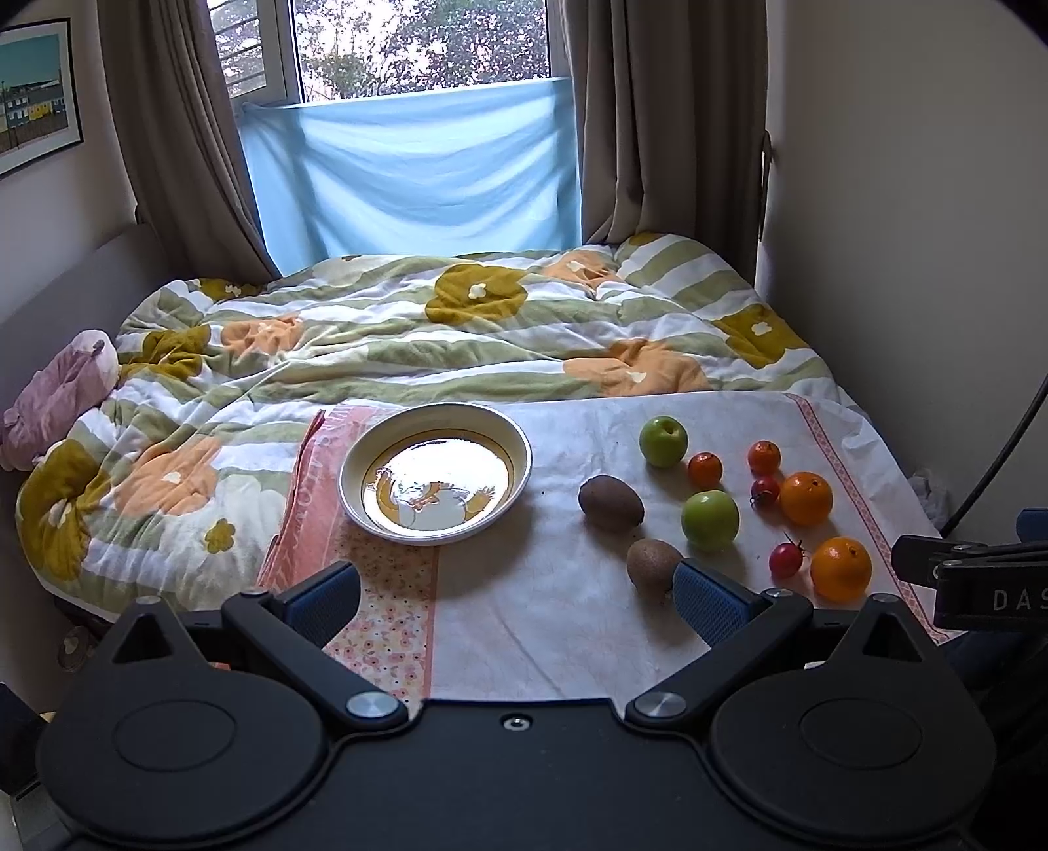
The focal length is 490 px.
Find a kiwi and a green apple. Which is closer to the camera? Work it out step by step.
Kiwi: at (609, 503), depth ≈ 44.3 cm
Green apple: at (663, 438), depth ≈ 48.8 cm
Depths: 44.3 < 48.8
Closer to the camera: kiwi
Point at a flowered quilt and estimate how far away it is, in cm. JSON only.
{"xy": [162, 495], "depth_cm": 77.4}
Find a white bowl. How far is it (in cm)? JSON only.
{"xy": [434, 474], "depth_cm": 52.0}
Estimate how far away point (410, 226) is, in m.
1.586
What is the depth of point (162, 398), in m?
0.914
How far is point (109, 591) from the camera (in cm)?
66.3
